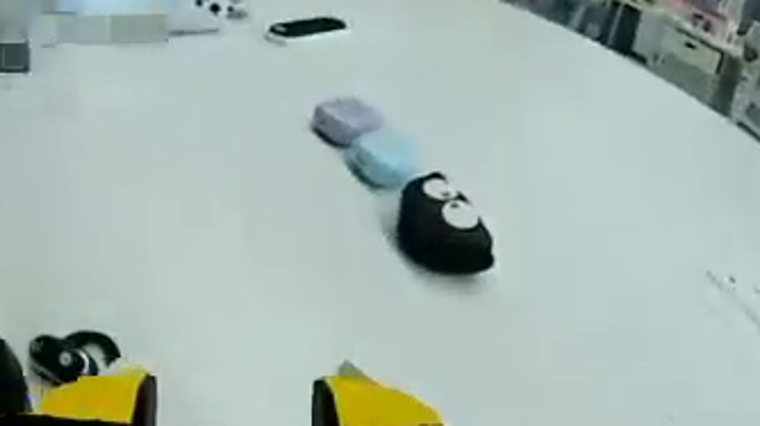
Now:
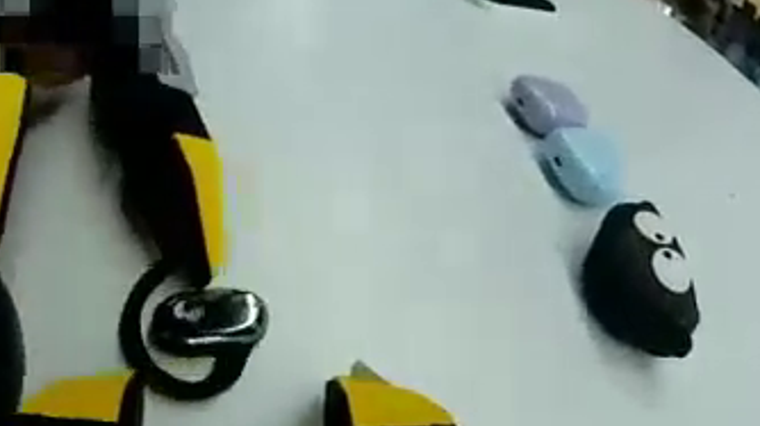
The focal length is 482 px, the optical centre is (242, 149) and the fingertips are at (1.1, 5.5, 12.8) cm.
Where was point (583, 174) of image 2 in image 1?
[381, 166]
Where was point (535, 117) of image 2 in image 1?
[337, 132]
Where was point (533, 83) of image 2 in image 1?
[331, 107]
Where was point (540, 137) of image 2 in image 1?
[344, 146]
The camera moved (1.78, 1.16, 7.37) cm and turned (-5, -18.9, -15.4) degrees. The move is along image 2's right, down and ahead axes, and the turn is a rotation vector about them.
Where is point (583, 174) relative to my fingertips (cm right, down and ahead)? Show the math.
Match in image 1: (381, 166)
Lens distortion: too large to triangulate
Estimated depth ≈ 19.3 cm
Right of the camera ≈ 16.7 cm
Down from the camera ≈ 1.2 cm
Offset = (right, down, depth) - fingertips = (16.7, 1.2, 19.3) - (1.1, 5.5, 12.8) = (15.6, -4.3, 6.5) cm
Is that point where the fingertips would close? no
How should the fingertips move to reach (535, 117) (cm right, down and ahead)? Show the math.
Match in image 1: (337, 132)
Lens distortion: too large to triangulate
Estimated depth ≈ 24.0 cm
Right of the camera ≈ 16.9 cm
Down from the camera ≈ -1.9 cm
Offset = (right, down, depth) - fingertips = (16.9, -1.9, 24.0) - (1.1, 5.5, 12.8) = (15.8, -7.4, 11.2) cm
Is that point where the fingertips would close? no
